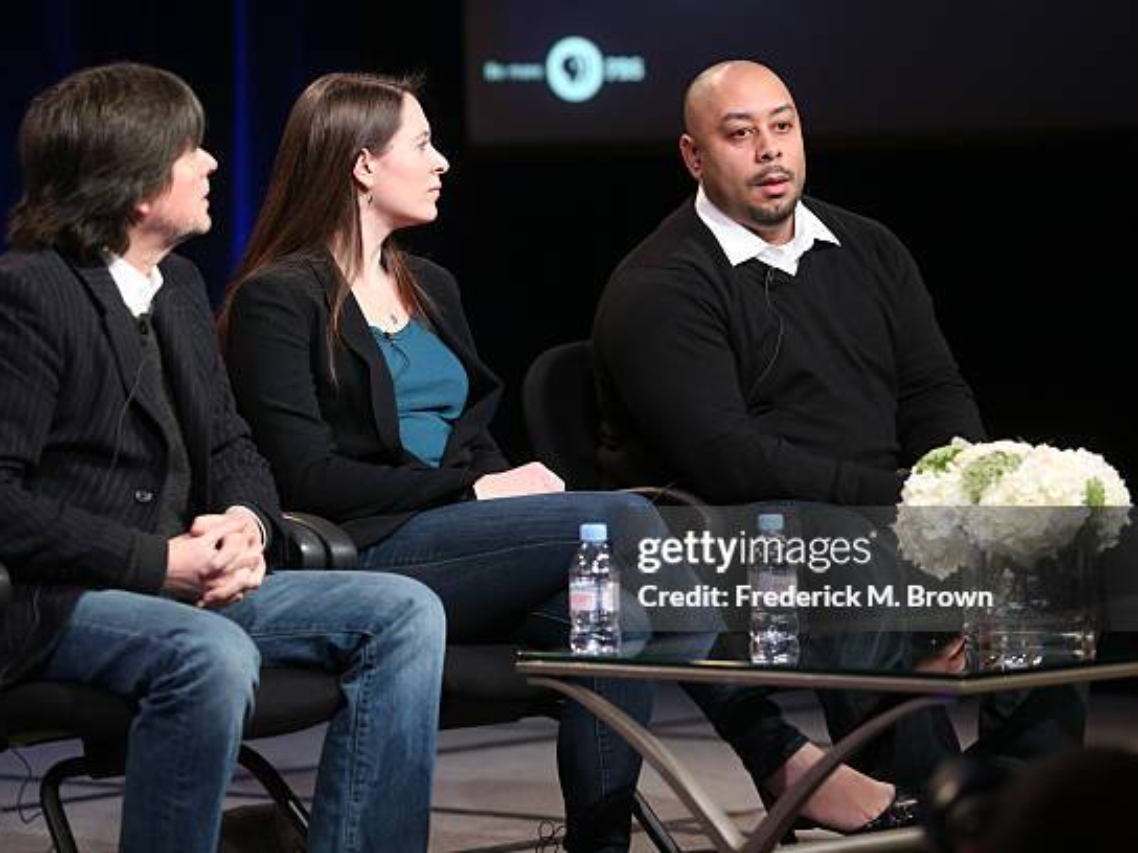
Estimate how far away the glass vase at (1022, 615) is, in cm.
553.5
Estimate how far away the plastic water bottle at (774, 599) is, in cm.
573.4
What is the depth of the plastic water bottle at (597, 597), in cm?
583.6
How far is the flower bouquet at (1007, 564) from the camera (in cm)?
556.6
